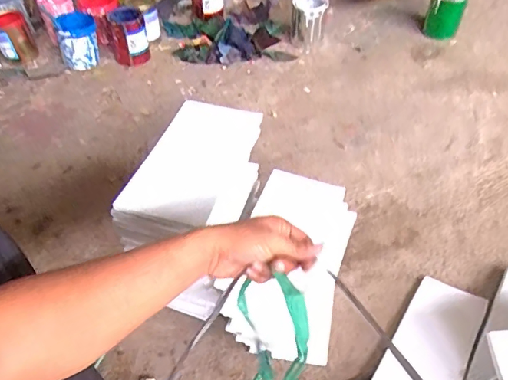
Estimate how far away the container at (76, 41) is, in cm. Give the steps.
Endpoints: (71, 12), (86, 71)
True span ≈ 18.5 cm
Span in pixels = √((86 - 71)² + (71 - 12)²) = 61 px
Focal length ≈ 450 px
Depth = focal length × true span / span in pixels = 450 × 18.5 / 61 = 136.5 cm
